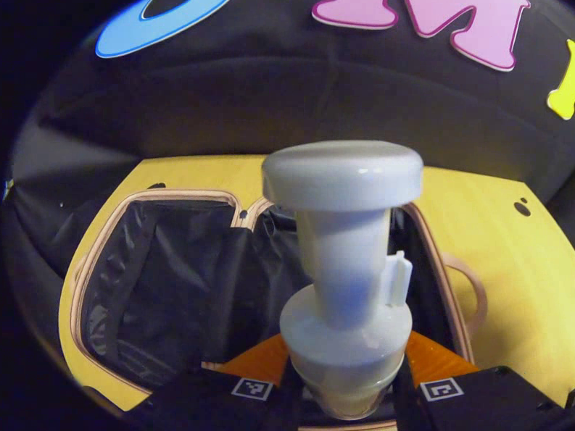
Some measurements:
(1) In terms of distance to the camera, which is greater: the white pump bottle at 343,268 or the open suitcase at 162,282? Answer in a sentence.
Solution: That would be the open suitcase.
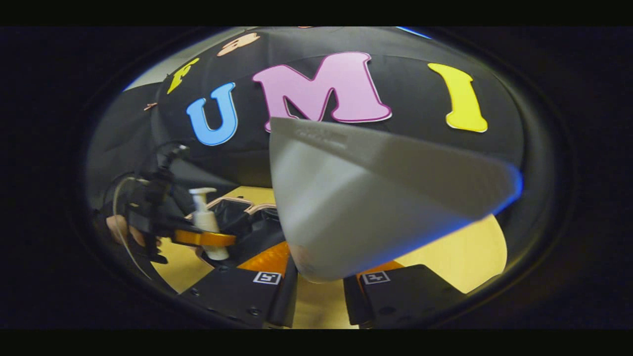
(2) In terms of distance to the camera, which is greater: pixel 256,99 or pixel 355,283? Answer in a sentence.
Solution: That would be pixel 256,99.
